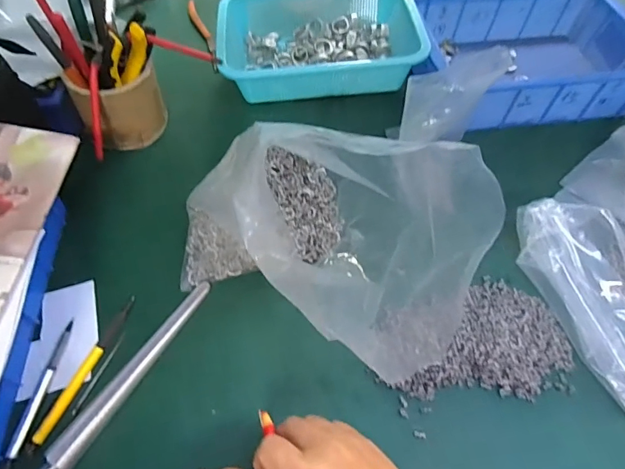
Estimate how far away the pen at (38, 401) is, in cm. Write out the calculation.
Edges: (73, 322), (6, 464)
Real span across the line of sight ≈ 13.5 cm
Span in the image = √((73 - 6)² + (464 - 322)²) = 157 px
Focal length ≈ 440 px
Depth = focal length · real span / span in the image = 440 · 13.5 / 157 = 37.8 cm
